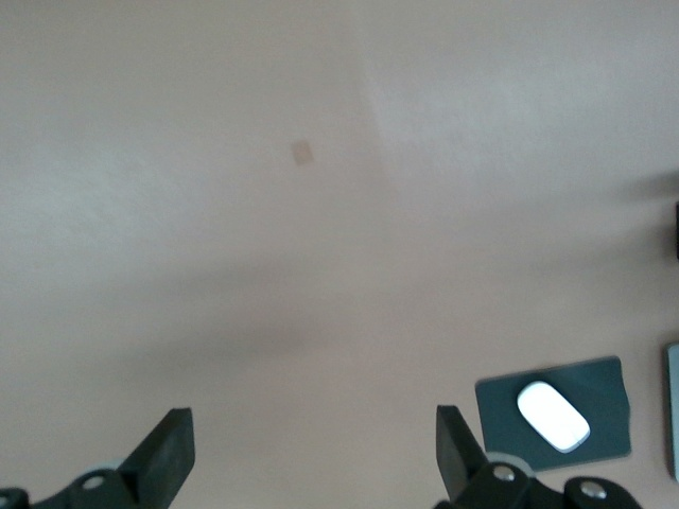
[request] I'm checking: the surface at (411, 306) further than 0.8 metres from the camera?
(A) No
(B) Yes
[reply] A
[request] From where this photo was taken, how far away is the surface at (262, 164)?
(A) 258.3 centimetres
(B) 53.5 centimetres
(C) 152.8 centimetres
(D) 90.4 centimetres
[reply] B
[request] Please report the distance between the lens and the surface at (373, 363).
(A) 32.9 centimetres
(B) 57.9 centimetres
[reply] B
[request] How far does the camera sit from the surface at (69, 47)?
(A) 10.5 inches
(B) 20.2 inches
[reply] B
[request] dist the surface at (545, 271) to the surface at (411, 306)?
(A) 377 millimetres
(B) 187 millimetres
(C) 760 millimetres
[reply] B
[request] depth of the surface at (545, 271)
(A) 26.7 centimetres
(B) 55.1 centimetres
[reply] B
